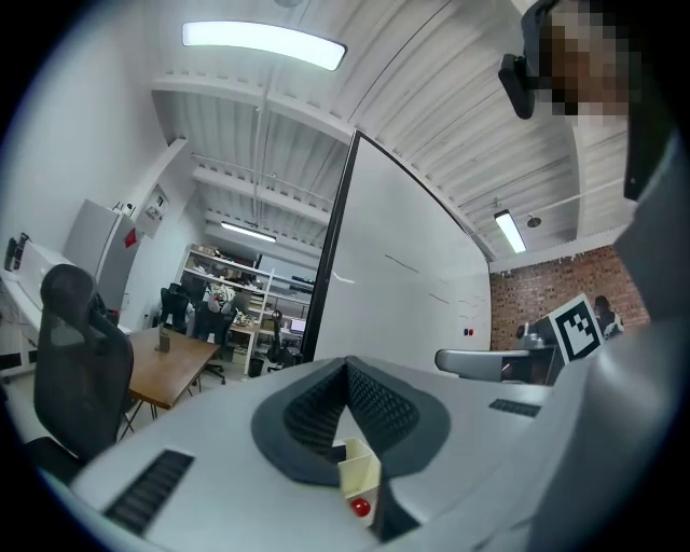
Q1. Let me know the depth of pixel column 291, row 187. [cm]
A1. about 244.2 cm

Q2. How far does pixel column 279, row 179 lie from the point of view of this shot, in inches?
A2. about 90.2 in

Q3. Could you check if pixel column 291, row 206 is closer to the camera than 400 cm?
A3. yes

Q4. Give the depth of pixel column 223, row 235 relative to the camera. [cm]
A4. about 378.6 cm

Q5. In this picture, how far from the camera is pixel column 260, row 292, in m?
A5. about 3.609 m

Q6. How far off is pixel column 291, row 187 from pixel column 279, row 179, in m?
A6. about 0.230 m

